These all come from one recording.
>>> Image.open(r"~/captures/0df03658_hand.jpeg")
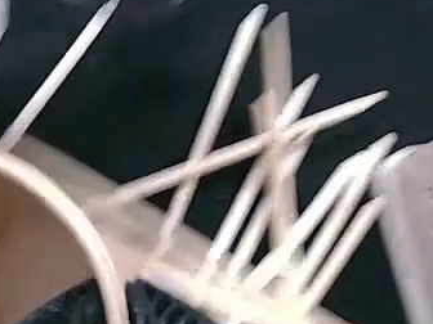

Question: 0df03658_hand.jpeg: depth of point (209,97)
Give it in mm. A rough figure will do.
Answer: Approximately 275mm

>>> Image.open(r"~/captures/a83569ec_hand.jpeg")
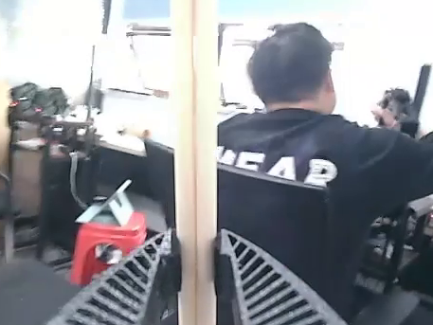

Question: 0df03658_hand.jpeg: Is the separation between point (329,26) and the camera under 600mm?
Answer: Yes

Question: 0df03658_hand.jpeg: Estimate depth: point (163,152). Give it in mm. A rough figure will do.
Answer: Approximately 258mm

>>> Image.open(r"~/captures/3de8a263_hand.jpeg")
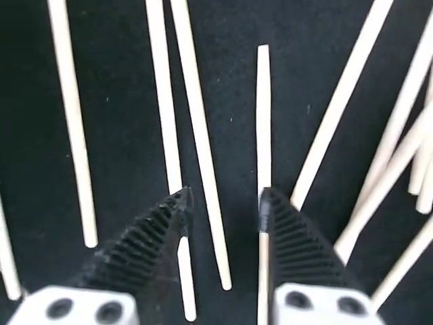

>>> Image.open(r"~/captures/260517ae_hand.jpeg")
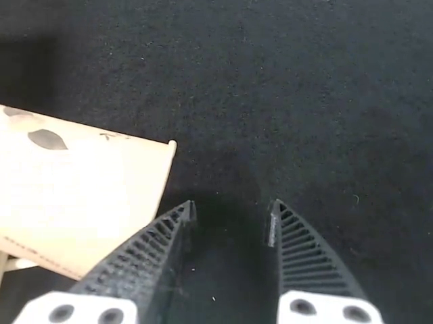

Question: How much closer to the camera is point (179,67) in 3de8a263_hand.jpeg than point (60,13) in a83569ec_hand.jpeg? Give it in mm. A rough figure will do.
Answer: 2322mm

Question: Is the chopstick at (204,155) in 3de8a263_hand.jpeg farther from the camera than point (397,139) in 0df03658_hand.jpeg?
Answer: No

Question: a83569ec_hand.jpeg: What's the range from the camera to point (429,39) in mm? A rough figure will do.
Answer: Approximately 1683mm

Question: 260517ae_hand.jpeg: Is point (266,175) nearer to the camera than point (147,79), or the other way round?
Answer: Point (266,175)

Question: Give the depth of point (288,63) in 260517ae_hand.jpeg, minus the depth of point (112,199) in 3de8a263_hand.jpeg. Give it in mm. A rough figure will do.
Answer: 65mm

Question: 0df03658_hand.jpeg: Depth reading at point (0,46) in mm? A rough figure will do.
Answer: Approximately 249mm

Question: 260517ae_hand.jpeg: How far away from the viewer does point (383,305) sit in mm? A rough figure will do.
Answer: Approximately 152mm

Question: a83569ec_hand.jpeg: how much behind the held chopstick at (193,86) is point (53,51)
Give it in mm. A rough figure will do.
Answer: Approximately 2320mm

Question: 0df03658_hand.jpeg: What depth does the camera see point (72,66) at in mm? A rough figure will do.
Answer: Approximately 257mm

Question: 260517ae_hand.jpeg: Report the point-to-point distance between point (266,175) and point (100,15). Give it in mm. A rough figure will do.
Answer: Approximately 176mm

